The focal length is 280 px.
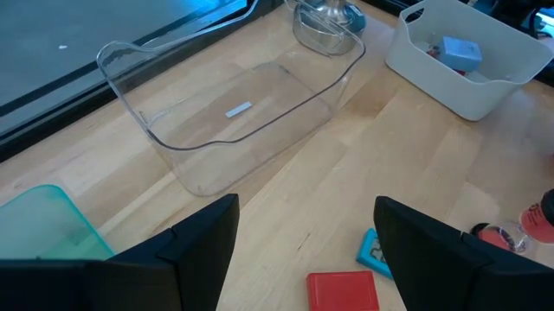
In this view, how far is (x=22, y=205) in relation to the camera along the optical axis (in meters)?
0.23

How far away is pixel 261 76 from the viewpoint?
435 mm

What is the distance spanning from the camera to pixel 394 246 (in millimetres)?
90

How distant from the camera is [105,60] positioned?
29.0 centimetres

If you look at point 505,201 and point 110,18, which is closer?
point 505,201

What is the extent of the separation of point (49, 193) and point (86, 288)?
26.3cm

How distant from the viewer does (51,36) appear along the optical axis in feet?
5.68

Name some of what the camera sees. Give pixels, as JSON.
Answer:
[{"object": "clear tray", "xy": [224, 121]}]

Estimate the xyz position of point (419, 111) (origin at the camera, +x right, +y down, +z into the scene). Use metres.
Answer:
(0.212, -0.072, 0.423)

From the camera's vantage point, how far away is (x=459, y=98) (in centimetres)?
40.5

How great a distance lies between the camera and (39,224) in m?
0.25

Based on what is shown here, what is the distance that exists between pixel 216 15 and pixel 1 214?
1.384 ft

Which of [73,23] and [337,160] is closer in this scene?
[337,160]

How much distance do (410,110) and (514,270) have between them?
41.0 cm

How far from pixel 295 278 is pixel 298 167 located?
13.0 centimetres

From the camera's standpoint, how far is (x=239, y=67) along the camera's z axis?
0.44 metres

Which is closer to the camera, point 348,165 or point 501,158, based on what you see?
point 348,165

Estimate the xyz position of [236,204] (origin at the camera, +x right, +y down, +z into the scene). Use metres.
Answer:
(-0.016, 0.017, 0.102)
